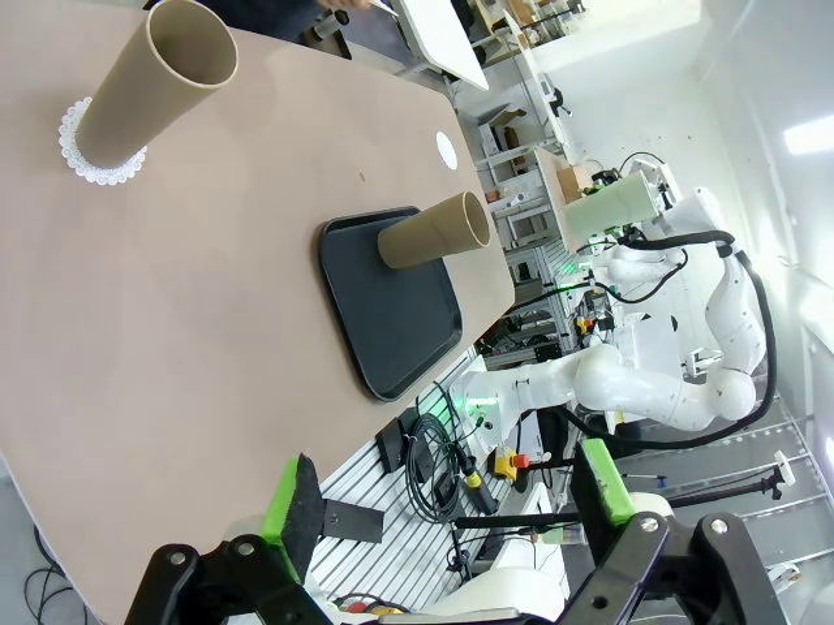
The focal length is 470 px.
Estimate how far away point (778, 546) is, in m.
2.48
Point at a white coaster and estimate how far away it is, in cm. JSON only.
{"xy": [102, 176], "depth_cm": 35.3}
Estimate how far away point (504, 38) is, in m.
3.48
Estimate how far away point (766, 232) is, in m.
3.60
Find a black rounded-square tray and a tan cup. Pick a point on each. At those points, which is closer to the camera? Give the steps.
Black rounded-square tray: at (400, 322), depth ≈ 73.4 cm
Tan cup: at (186, 38), depth ≈ 30.7 cm
Depths: 30.7 < 73.4
Closer to the camera: tan cup
